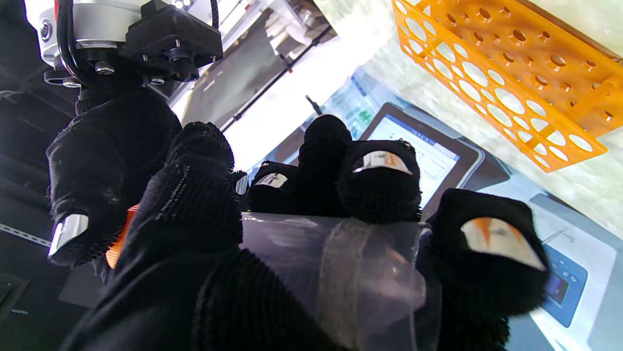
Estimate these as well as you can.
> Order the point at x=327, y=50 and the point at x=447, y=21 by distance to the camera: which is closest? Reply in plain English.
It's the point at x=447, y=21.
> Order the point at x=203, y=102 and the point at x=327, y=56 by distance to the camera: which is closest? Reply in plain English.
It's the point at x=327, y=56.
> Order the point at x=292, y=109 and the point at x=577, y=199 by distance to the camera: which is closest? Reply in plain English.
It's the point at x=577, y=199.
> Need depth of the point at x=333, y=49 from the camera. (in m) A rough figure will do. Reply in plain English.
I'd say 1.4 m.
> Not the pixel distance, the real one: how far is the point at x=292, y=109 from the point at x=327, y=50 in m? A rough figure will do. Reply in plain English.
Approximately 0.4 m.
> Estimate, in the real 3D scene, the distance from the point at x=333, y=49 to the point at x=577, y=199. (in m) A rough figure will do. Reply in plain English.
Roughly 1.3 m.
